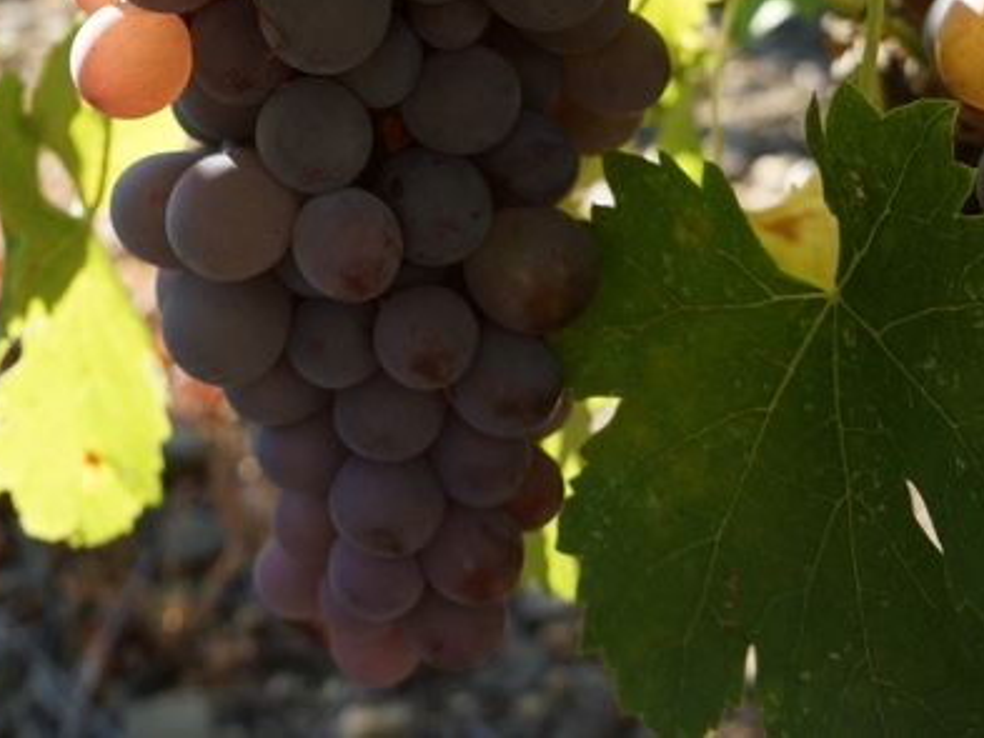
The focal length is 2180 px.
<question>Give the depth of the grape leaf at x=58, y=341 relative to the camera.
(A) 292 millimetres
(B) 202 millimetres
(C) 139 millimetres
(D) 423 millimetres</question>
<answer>A</answer>
